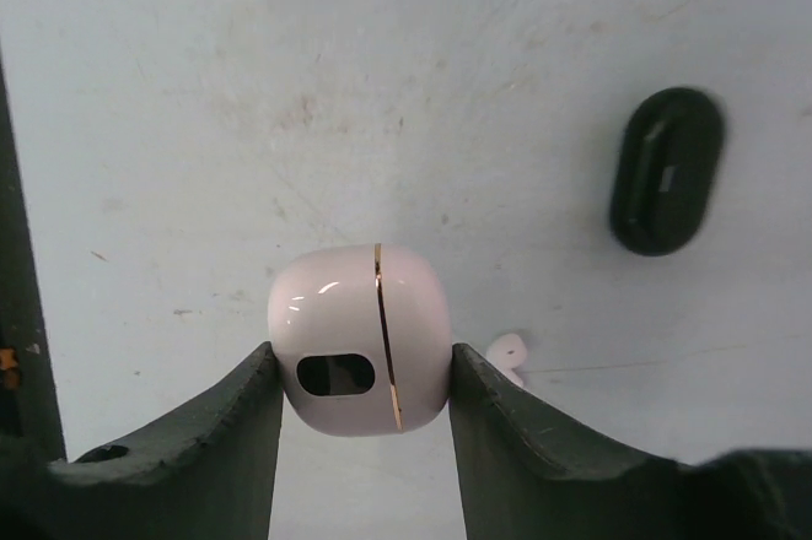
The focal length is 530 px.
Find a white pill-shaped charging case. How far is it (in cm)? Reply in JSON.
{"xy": [358, 301], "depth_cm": 12.2}
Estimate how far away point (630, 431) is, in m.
0.272
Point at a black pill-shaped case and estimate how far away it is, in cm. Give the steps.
Location: (676, 127)
Edge pixels: (645, 254), (686, 88)
Size in pixels = sqrt((686 - 645)^2 + (254 - 88)^2) = 171 px
Real size: about 6.5 cm
Depth = focal length * real size / size in pixels = 530 * 6.5 / 171 = 20.1 cm
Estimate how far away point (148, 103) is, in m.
0.196
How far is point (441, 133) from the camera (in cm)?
21.1
